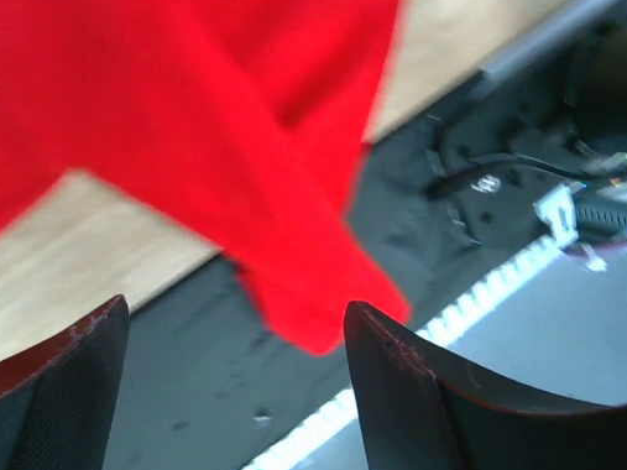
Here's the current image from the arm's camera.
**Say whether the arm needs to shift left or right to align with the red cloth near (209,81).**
Left.

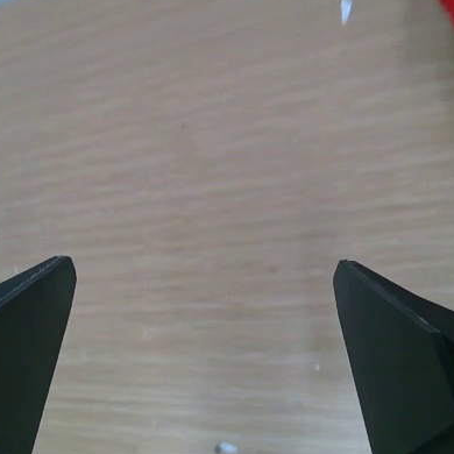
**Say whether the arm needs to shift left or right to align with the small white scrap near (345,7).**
Right.

